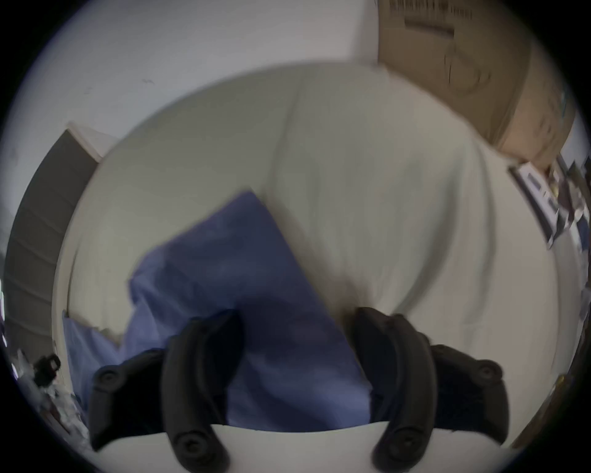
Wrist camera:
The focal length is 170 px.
distance from point (326, 132) to point (424, 306) in cm? No need to be exact.
17
distance from point (298, 216) to point (158, 126) in cm? No need to be exact.
45
distance from point (348, 180) to point (405, 326) in cm? No need to be exact.
11
what is distance of point (282, 227) to the camera
(in cm) No need to be exact.
12
Point (348, 180) — depth in cm? No need to be exact.
13
Let me know the depth of point (405, 326). (in cm) No need to be exact.
7
whats closer to the camera point (424, 306) or point (158, 126)
point (424, 306)
How far into the scene is point (326, 132), counting from the camera in cm? No need to be exact.
16
